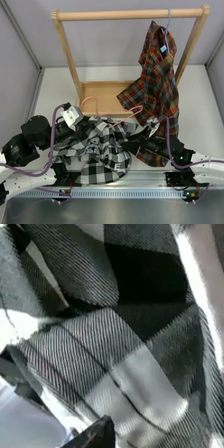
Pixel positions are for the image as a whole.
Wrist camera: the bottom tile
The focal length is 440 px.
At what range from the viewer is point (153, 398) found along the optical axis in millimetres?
160

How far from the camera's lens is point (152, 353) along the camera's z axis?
0.527 feet

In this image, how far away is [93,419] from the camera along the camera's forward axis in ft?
0.528

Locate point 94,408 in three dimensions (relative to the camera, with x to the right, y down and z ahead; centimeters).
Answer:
(-0.6, 2.6, 16.2)

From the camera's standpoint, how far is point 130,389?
0.162m

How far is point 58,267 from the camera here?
0.163m

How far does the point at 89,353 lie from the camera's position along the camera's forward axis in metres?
0.165

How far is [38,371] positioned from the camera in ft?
0.548

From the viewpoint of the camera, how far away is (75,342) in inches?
6.54

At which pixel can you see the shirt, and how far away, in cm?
(177,419), 15.6 cm
